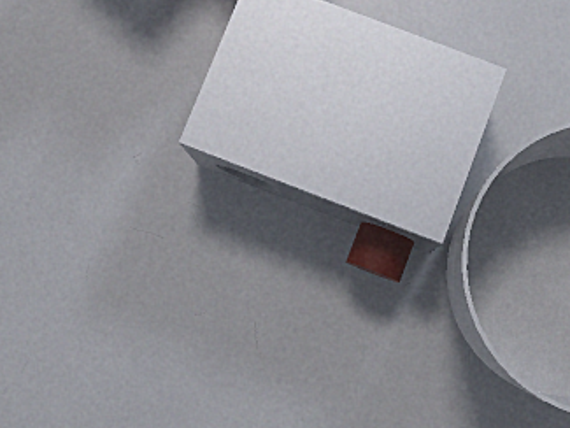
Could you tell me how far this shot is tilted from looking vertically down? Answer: 6°
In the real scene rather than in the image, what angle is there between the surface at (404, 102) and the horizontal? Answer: 0°
